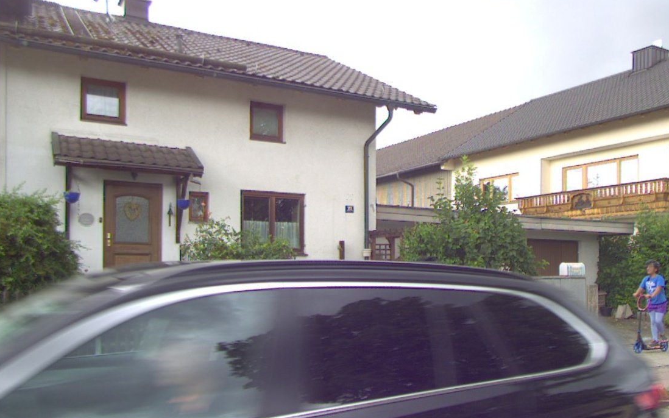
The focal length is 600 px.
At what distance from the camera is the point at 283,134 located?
12869 millimetres

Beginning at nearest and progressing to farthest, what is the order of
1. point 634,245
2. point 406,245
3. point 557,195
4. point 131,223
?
point 406,245, point 131,223, point 634,245, point 557,195

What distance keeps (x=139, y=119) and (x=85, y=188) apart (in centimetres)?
160

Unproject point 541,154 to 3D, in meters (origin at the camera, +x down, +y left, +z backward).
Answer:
(-2.24, -8.90, -25.82)

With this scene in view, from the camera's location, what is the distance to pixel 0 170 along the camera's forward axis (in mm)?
10402

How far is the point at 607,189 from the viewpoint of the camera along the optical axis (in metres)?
23.5

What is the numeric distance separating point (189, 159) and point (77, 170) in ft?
6.55

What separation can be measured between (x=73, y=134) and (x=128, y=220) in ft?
5.76

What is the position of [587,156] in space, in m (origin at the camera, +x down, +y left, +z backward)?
(-2.00, -10.19, -24.22)

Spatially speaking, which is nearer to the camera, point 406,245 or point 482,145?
point 406,245

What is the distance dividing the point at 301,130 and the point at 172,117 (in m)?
2.74

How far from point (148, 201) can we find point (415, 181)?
23.0m

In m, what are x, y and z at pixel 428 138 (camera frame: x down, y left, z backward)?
(-4.09, -5.71, -37.07)

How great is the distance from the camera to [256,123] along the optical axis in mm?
12845

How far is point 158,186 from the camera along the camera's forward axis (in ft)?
38.4

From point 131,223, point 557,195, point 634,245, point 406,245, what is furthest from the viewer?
point 557,195

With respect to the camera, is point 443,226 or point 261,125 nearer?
point 443,226

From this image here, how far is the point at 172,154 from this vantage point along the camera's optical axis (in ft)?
36.6

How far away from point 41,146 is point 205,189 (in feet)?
9.71

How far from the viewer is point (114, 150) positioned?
34.6 ft

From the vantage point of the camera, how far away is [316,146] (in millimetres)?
13234

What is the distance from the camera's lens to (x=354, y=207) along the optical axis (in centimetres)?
1358

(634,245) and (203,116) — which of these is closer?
(203,116)
